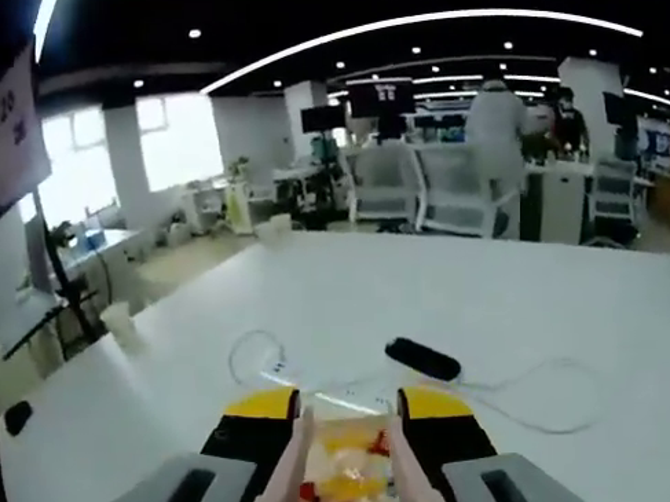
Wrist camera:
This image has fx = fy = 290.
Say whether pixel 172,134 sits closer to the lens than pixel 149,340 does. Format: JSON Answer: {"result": false}
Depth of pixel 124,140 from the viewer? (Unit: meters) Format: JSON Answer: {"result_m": 3.48}
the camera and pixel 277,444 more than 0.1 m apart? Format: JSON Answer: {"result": false}
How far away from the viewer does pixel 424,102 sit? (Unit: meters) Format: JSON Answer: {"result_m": 4.96}
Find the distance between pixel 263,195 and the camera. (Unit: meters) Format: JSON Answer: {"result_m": 3.58}
